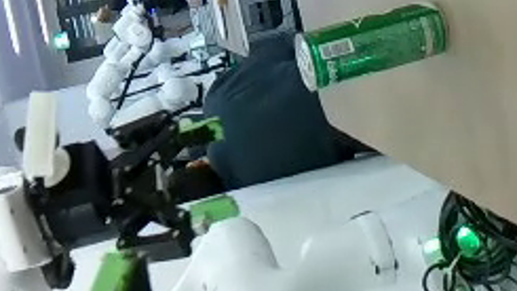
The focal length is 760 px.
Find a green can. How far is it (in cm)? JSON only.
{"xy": [372, 45], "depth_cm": 68.0}
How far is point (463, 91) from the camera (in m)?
0.693
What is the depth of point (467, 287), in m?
1.028
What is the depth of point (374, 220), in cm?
107.9
